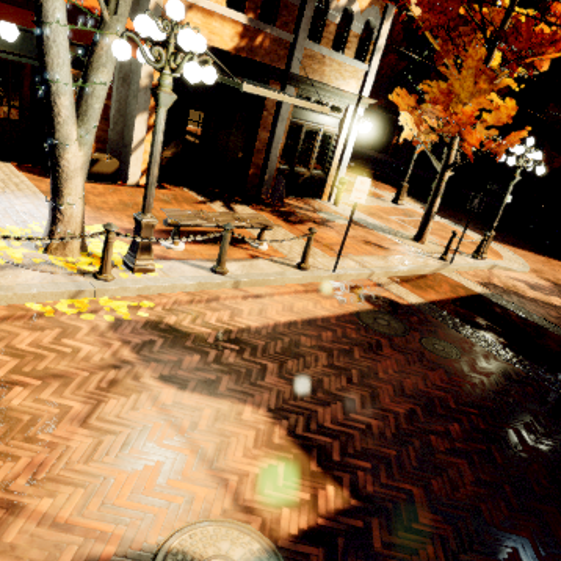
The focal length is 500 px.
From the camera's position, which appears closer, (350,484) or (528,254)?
(350,484)

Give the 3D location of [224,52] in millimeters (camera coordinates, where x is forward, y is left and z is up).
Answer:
(12633, 1261, 5332)

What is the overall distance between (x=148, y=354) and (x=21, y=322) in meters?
1.52

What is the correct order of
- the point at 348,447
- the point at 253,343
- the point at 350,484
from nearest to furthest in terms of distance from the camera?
the point at 350,484
the point at 348,447
the point at 253,343

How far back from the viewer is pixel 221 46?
1275cm

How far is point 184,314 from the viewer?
738cm

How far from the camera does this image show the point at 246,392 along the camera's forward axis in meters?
5.93

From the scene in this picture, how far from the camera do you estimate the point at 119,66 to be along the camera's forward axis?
1180 centimetres

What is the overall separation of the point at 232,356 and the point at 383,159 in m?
33.6

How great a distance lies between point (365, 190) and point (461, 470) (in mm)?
5879

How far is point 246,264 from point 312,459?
5.07 meters

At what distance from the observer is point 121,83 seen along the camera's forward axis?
1197cm

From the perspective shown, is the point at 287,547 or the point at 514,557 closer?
the point at 287,547

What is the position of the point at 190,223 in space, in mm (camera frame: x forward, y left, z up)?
(9054, 1542, 953)

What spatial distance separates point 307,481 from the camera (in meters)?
4.75

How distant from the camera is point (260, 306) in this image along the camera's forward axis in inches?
327

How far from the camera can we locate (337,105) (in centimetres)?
1591

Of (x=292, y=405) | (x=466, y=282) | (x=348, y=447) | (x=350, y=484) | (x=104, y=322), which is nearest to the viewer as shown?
(x=350, y=484)

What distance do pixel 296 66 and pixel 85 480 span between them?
40.7 feet

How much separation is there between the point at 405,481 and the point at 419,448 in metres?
0.70

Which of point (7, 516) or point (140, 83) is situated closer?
point (7, 516)

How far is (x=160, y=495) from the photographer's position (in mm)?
4196

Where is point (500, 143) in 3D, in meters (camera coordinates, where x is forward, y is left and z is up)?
(13.23, -5.83, 3.56)
